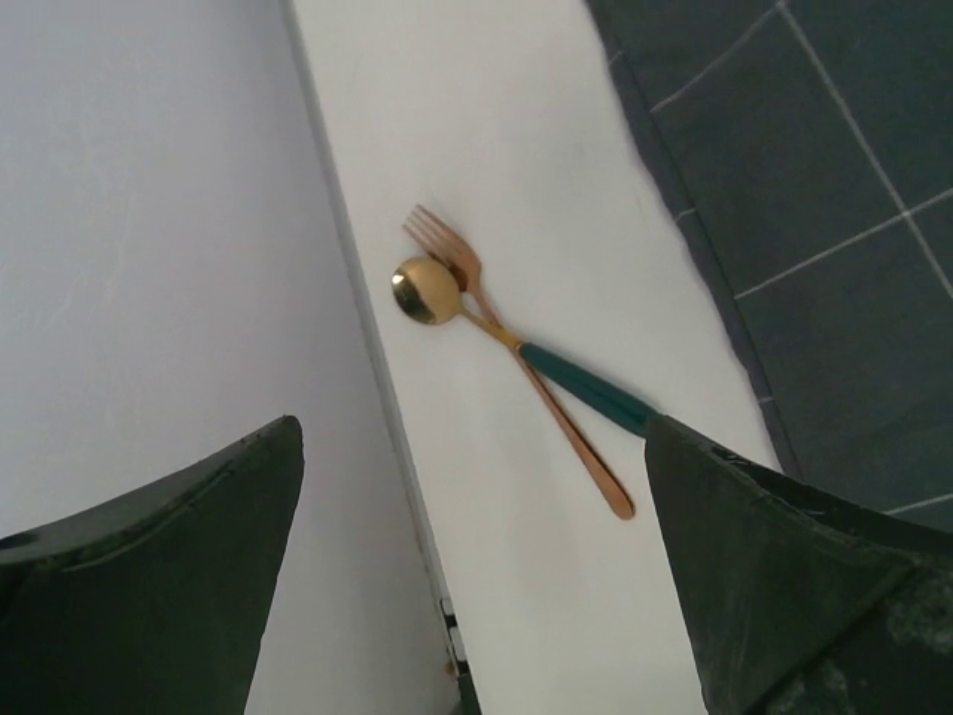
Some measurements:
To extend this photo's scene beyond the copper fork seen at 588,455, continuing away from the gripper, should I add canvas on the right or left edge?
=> right
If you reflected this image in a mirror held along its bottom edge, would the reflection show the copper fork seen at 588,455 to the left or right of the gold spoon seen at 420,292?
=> right
